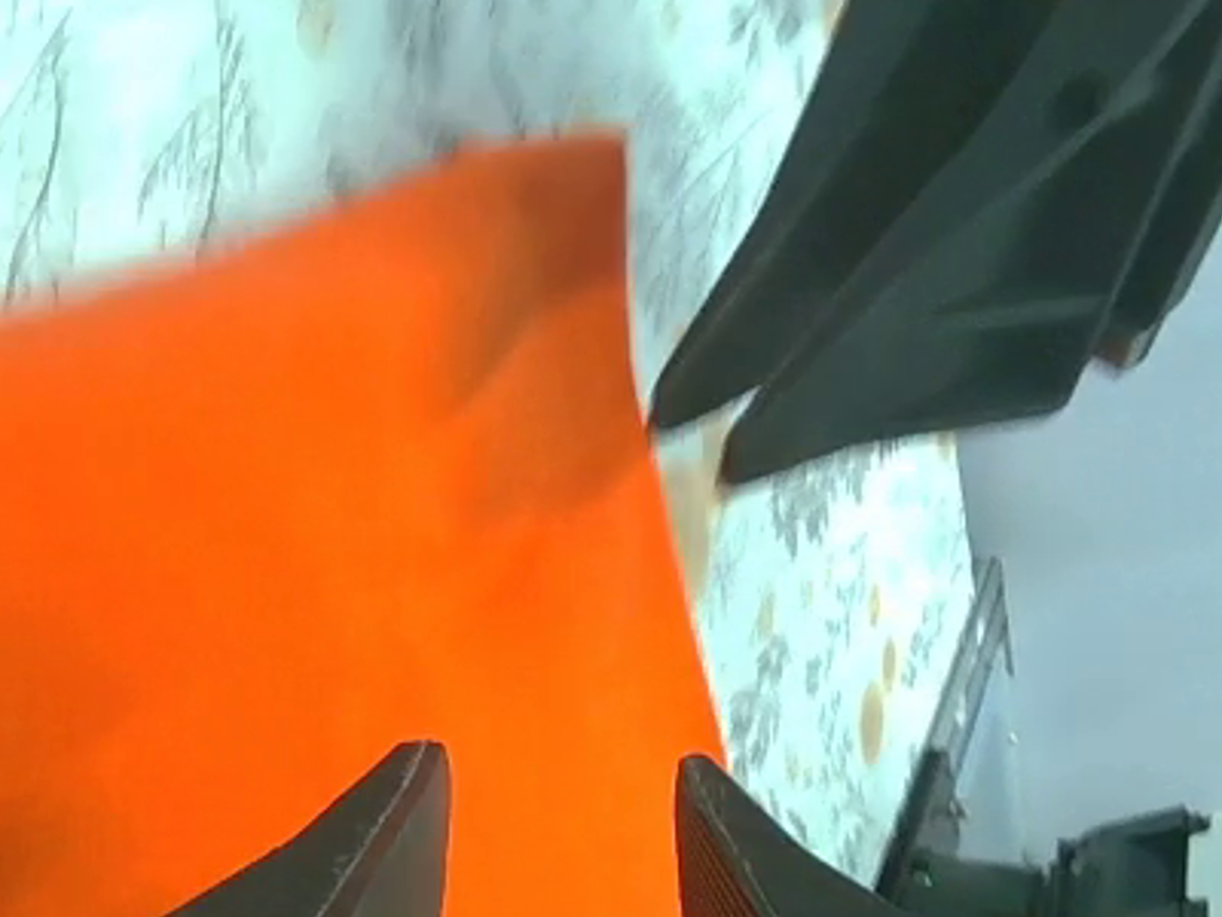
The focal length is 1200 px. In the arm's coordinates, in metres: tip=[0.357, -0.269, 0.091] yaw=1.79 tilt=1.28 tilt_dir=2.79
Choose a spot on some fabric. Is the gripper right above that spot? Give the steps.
Fabric: at (13, 618)
Where the gripper would land: (171, 756)
Error right in the image ≈ -0.030 m
Error up in the image ≈ 0.020 m
Image right, in the arm's axes = (cos(yaw), sin(yaw)) = (cos(1.79), sin(1.79)) = (-0.217, 0.976)
Image up, in the arm's axes = (-sin(yaw), cos(yaw)) = (-0.976, -0.217)
Move = error right × image right + error up × image up = -0.030 × (-0.217, 0.976) + 0.020 × (-0.976, -0.217) = (-0.013, -0.034) m
Target = tip + move = (0.357, -0.269) + (-0.013, -0.034) = (0.344, -0.303) m
Length of the move = √((-0.013)² + (-0.034)²) = 0.036 m
Lined up (within 0.02 m)? 0.036 ≥ 0.02, so no
